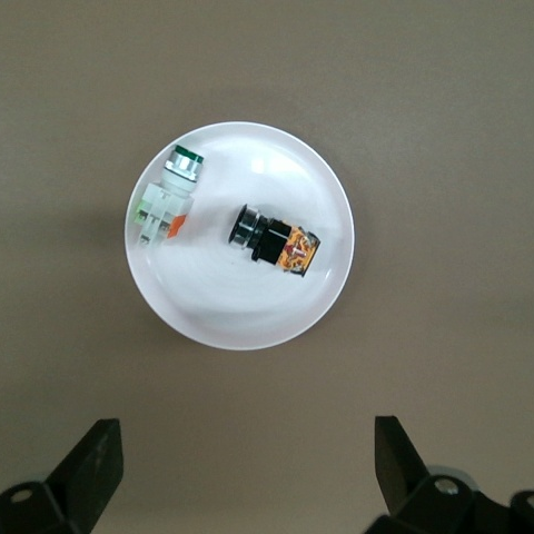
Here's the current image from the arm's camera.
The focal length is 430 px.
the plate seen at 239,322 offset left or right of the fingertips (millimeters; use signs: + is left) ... +19
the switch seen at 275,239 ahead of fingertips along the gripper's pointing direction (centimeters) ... 18
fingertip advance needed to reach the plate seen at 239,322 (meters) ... 0.21
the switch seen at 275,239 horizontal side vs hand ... right
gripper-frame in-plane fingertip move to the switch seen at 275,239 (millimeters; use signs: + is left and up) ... (-12, +62)
